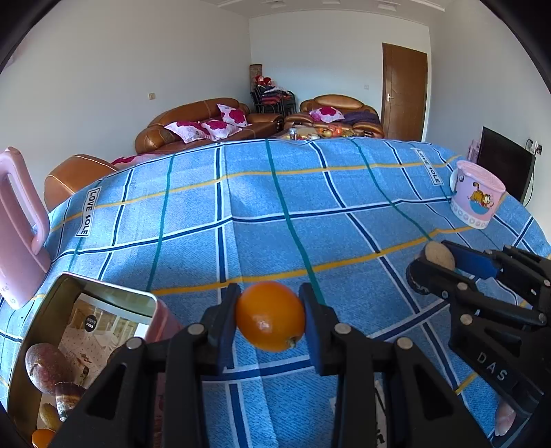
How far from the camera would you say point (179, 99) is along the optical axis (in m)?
2.22

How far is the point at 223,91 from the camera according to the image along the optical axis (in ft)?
9.49

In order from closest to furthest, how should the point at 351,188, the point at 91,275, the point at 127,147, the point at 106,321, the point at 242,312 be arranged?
1. the point at 242,312
2. the point at 106,321
3. the point at 91,275
4. the point at 351,188
5. the point at 127,147

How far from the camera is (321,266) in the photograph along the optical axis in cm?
18.8

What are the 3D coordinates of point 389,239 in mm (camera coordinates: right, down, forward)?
(133, 4, 207)

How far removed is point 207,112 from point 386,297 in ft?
9.79

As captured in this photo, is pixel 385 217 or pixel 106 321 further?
pixel 385 217

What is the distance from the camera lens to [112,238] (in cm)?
23.2

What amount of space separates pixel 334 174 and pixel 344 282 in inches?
7.10

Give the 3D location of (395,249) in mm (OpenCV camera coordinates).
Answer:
(134, 14, 195)

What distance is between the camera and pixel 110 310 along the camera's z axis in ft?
0.49

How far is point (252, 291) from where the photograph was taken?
104 mm

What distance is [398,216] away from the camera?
0.24 meters

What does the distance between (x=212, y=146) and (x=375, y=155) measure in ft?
0.90

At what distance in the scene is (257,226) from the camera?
229 mm

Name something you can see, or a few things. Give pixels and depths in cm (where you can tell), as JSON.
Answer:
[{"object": "metal tin", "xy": [55, 300]}, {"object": "blue checked tablecloth", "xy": [258, 214], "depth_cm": 24.2}]

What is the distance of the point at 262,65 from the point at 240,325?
4.66m
